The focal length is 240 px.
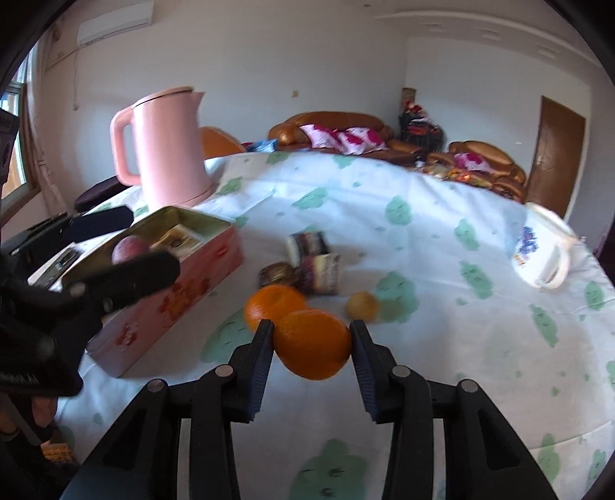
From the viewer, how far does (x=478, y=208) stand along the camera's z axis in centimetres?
32.0

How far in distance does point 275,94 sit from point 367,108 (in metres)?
1.643

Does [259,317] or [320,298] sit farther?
[320,298]

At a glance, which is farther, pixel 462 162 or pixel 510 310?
pixel 462 162

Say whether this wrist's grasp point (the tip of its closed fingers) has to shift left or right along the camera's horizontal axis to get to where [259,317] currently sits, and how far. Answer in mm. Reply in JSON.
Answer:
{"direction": "left", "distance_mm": 38}

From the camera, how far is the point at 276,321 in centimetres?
15.9

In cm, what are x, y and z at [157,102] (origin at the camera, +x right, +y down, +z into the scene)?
(-25.3, -26.7, 25.7)

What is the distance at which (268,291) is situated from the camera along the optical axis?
0.176m

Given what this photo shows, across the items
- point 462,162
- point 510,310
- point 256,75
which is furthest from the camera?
point 462,162

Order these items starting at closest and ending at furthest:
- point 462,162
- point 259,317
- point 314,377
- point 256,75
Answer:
1. point 314,377
2. point 259,317
3. point 256,75
4. point 462,162

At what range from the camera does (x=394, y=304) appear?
21.1cm

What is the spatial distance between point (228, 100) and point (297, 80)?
3.062 ft

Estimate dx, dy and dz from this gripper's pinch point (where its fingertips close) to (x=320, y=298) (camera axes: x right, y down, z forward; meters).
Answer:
(0.008, -0.006, 0.088)

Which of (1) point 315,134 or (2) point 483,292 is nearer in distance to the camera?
(2) point 483,292

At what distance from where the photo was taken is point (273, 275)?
0.210 m

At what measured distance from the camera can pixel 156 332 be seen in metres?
0.170

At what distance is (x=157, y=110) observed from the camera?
26.6cm

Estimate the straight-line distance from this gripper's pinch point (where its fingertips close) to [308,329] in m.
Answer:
0.024

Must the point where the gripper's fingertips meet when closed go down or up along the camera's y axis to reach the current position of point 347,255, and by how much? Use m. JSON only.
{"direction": "up", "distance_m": 0.047}

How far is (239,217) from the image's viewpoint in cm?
33.9

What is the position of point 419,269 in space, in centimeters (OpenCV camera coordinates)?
(12.6, 0.5, 25.2)

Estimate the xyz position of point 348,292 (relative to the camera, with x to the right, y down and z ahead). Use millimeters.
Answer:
(37, 26, 224)

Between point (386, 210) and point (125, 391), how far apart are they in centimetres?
41.1

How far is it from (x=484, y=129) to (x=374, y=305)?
4.306 m

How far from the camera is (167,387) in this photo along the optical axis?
6.4 cm

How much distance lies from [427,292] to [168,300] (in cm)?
24.8

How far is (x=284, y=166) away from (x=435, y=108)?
435.8cm
